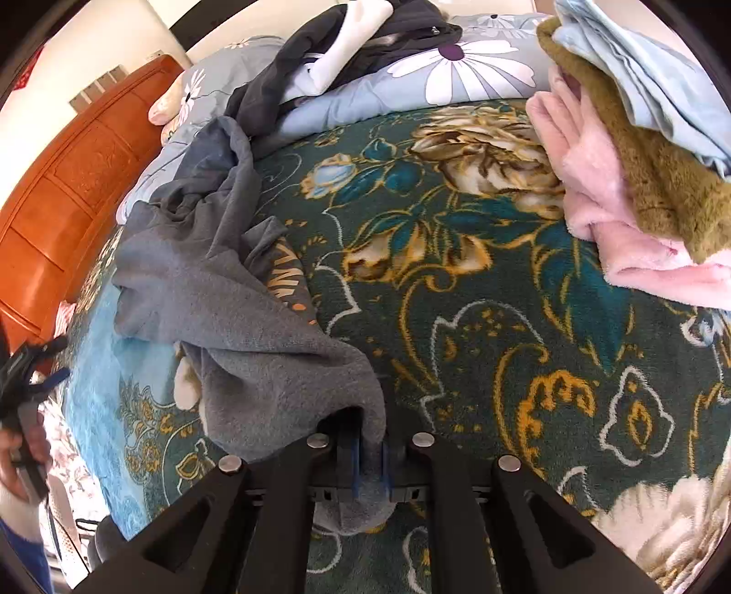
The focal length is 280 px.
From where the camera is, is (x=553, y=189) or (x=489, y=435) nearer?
(x=489, y=435)

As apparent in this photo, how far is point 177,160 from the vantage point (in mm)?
547

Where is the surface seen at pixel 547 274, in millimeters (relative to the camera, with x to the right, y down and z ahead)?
(109, -23, 139)

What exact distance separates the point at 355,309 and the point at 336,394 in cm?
8.3

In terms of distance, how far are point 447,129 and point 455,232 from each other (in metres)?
0.16

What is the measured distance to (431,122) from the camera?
26.2cm

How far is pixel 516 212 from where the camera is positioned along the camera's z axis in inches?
6.53

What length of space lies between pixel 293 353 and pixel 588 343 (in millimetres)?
151

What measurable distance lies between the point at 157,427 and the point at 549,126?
0.43 meters

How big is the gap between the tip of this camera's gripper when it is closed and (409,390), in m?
0.03

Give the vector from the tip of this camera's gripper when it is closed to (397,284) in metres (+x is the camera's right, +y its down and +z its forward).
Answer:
(0.020, -0.054, 0.044)

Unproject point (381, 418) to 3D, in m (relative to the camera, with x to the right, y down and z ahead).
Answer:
(0.006, 0.035, 0.089)

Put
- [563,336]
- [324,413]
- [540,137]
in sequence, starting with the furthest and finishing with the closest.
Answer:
[540,137]
[563,336]
[324,413]

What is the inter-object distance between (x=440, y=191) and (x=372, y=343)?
134 mm

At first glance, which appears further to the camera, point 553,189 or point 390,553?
point 553,189

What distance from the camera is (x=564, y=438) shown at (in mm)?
98

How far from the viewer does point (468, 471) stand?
0.07 meters

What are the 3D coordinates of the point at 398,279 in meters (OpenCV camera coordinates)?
(0.022, -0.021, 0.175)

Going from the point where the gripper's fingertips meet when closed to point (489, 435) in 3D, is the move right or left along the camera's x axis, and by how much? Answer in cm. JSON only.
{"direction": "right", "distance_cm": 5.8}

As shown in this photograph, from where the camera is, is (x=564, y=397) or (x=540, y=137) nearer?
(x=564, y=397)

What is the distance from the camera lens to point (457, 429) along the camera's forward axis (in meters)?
0.12

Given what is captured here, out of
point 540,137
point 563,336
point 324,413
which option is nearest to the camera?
point 324,413

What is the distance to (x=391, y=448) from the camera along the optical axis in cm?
7.7

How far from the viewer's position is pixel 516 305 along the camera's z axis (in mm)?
139

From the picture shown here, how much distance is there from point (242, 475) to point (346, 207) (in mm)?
219

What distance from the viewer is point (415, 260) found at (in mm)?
178

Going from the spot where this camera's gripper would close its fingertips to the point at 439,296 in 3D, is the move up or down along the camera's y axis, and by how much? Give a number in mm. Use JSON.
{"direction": "up", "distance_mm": 46}
